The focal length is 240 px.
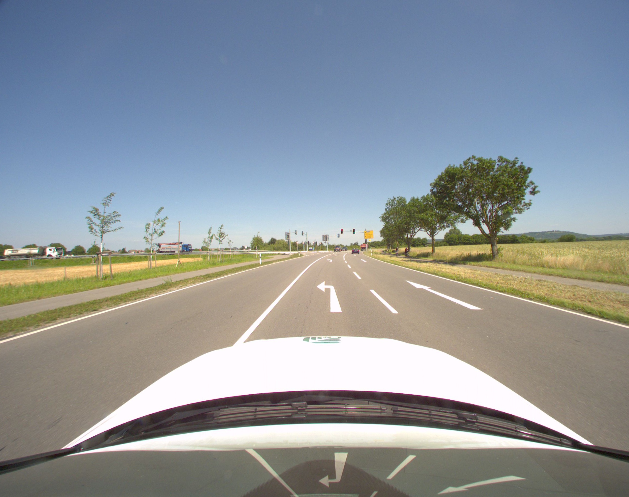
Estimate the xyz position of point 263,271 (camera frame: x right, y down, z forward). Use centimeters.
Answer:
(-371, 160, 1581)

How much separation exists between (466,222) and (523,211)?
14.2 metres

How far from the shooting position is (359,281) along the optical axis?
10.6 meters

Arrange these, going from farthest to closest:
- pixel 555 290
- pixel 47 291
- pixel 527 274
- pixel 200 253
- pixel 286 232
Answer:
pixel 200 253, pixel 286 232, pixel 527 274, pixel 47 291, pixel 555 290

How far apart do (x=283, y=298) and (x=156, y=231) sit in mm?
23713

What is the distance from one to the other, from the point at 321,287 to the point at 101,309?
6628 millimetres

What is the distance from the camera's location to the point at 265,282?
10.5 meters

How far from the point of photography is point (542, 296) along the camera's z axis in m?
6.78

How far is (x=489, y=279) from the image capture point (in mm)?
10460

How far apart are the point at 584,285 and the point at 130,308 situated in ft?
52.0

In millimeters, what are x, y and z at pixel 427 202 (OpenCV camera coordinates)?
(15614, -6422, 33955)

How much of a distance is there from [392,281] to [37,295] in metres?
15.4

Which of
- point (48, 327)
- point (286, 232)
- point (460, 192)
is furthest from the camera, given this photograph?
point (286, 232)

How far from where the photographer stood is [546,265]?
15799 millimetres

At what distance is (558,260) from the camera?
15.2m

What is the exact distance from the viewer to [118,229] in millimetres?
15294

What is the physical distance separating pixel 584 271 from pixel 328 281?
14260mm

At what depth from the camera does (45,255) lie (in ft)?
211

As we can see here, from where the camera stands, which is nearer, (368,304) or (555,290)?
(368,304)

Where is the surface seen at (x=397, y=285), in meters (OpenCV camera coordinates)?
(3.11, 1.50, 9.30)

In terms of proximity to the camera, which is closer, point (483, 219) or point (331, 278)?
point (331, 278)

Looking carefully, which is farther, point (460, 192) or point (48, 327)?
point (460, 192)

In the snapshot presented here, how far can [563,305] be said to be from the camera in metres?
5.98
